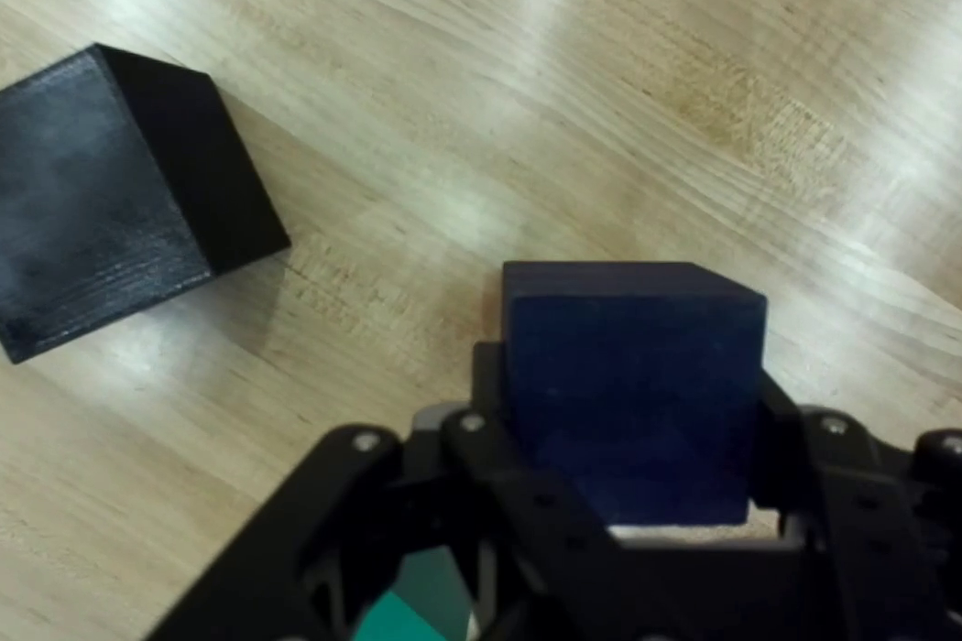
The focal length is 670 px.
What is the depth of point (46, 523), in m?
0.29
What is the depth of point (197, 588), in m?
0.08
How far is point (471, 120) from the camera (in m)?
0.24
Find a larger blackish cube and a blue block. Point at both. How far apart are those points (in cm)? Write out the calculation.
Larger blackish cube: pixel (58, 200), depth ≈ 18.6 cm
Blue block: pixel (637, 404), depth ≈ 14.0 cm
Difference in the image plane ≈ 15.8 cm
Depth difference = 18.6 − 14.0 = 4.6 cm
Distance = √(difference in the image plane² + depth difference²) = √(15.8² + 4.6²) = 16.5 cm
